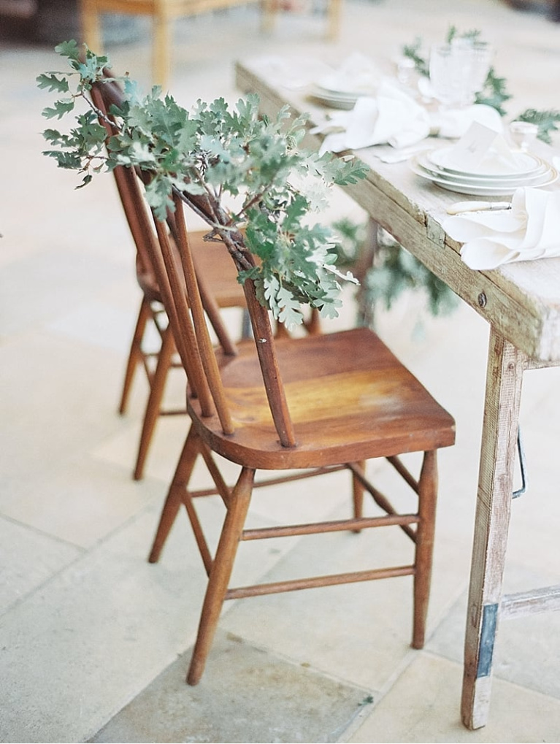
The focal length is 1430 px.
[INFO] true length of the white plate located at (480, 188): 0.9 feet.
